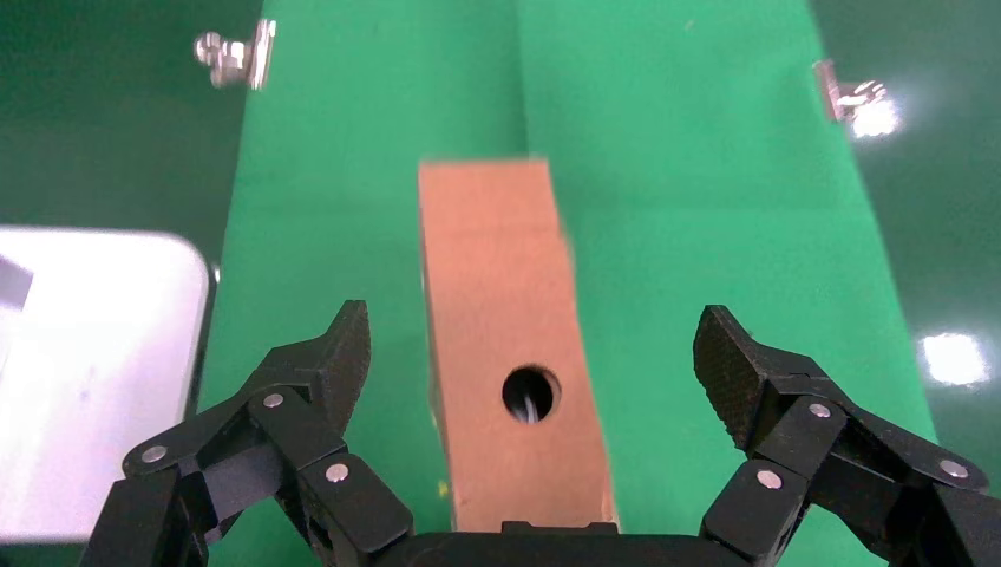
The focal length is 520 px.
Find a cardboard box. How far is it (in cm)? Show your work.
Location: (540, 451)
Opposite edges: (433, 357), (579, 332)
Apparent size = sqrt((579 - 433)**2 + (357 - 332)**2) = 148 px
Actual size ~ 5.0 cm
Depth = focal length * actual size / apparent size = 520 * 5.0 / 148 = 17.6 cm
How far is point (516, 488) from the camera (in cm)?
15.8
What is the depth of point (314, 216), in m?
0.482
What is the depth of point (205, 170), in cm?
50.7
